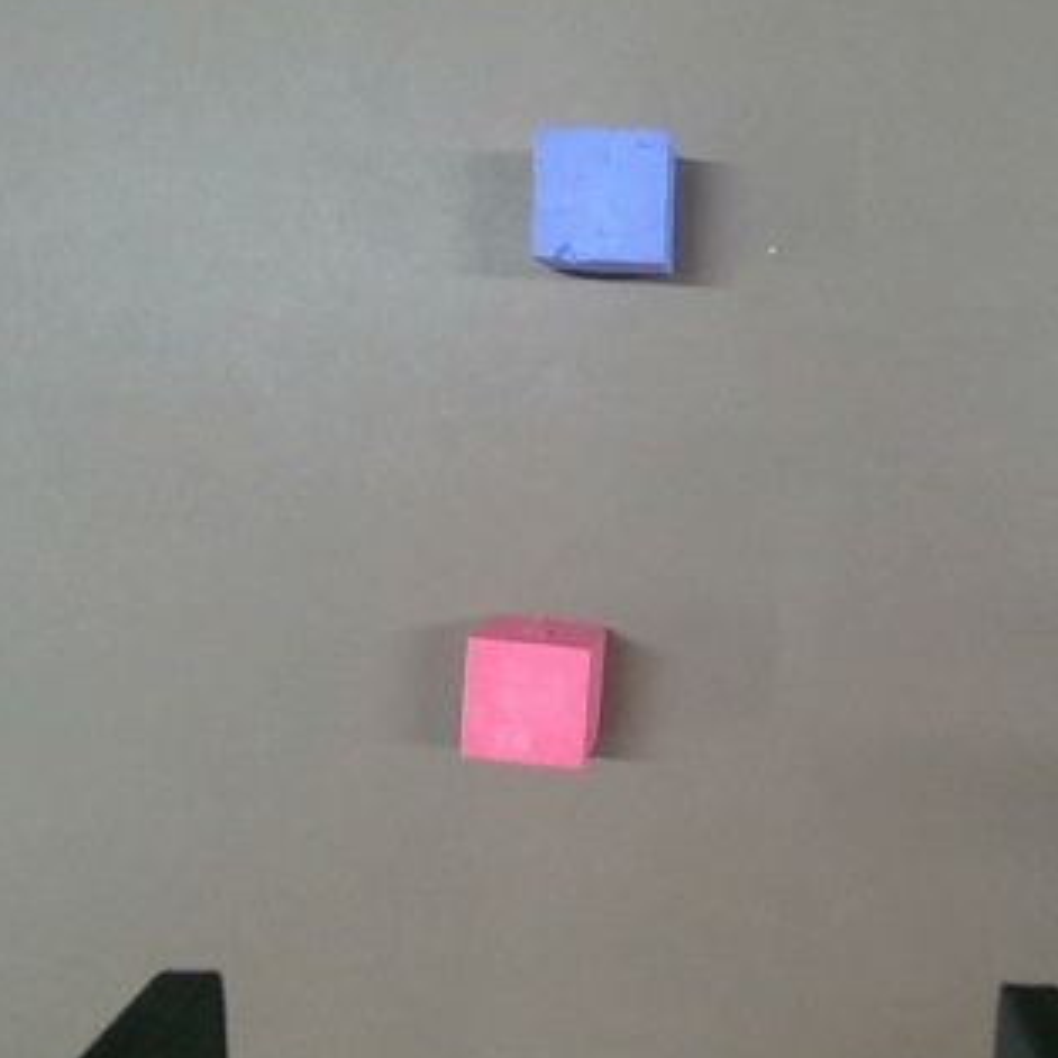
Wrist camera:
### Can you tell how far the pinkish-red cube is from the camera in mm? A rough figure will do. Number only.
623

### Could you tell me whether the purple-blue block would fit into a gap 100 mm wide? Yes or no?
Yes

